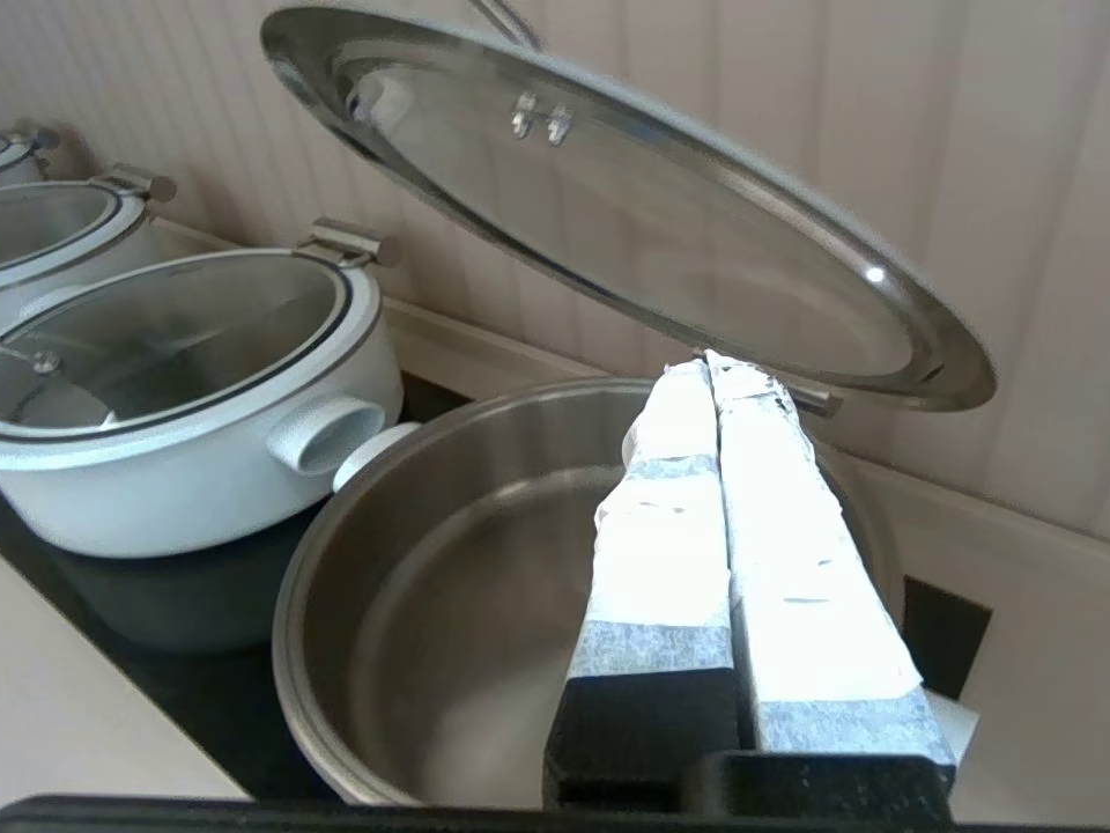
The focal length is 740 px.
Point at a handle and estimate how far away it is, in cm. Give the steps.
Pixel: (375, 447)
Opposite edges: (332, 481), (408, 422)
Apparent size = √((408 - 332)² + (481 - 422)²) = 96 px
True size ≈ 6.5 cm
Depth = focal length × true size / apparent size = 740 × 6.5 / 96 = 50.1 cm
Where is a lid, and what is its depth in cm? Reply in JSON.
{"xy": [179, 333], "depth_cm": 72.1}
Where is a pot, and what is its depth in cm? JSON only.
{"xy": [154, 447], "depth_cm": 49.5}
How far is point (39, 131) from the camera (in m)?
1.096
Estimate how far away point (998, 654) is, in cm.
45.0
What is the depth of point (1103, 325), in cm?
42.7
